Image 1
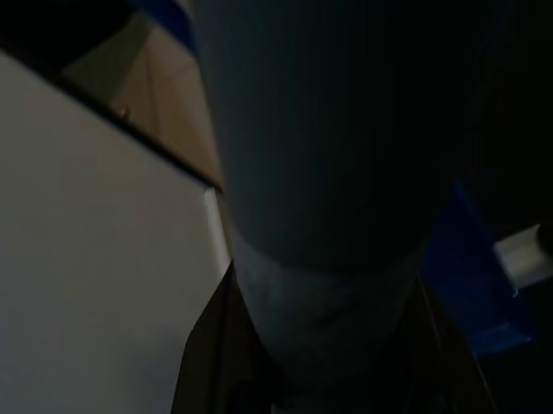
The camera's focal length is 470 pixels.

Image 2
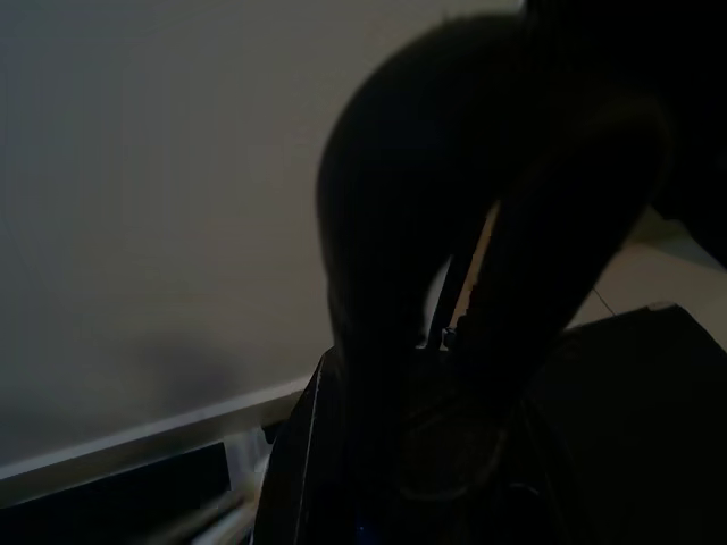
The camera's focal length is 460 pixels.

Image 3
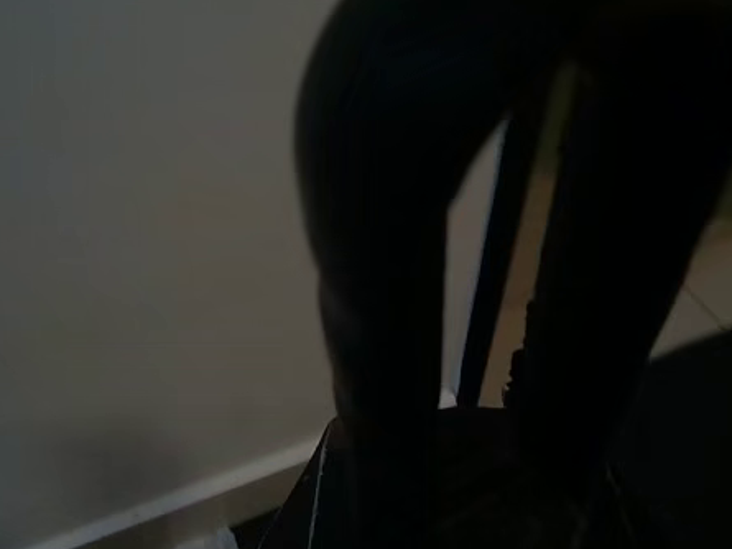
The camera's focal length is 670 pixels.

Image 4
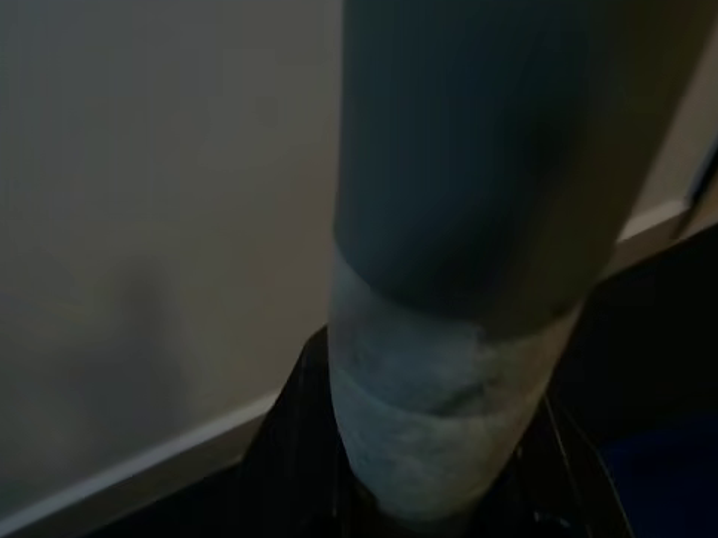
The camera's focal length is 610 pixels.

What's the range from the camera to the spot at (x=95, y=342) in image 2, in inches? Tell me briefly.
Depth: 19.3 inches.
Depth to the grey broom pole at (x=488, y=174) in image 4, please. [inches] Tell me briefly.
Approximately 1.9 inches.
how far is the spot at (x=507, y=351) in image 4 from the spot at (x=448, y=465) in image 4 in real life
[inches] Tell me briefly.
0.6 inches or so.
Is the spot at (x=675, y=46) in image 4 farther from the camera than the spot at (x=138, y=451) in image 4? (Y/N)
N
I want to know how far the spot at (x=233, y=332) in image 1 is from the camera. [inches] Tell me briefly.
2.7 inches or so.
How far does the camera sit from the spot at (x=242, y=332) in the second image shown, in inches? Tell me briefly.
21.8 inches or so.
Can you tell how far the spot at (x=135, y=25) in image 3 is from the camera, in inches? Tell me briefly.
Approximately 13.8 inches.
